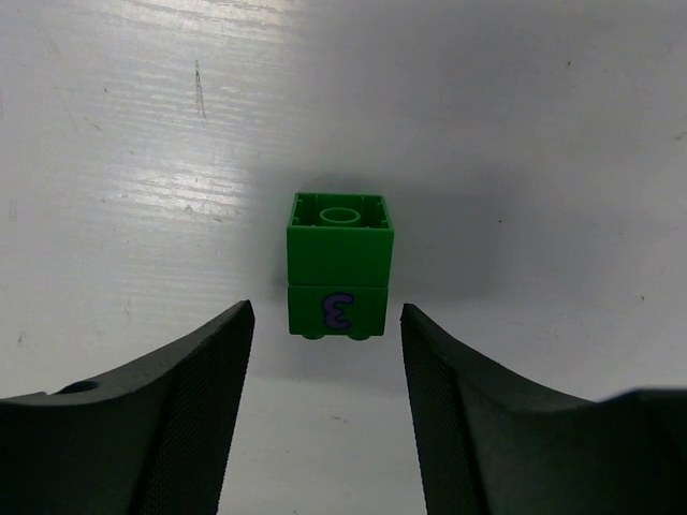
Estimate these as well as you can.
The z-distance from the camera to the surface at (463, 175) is 14.3 cm.
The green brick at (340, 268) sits 12.2 cm from the camera.
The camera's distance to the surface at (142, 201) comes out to 14.6 cm.
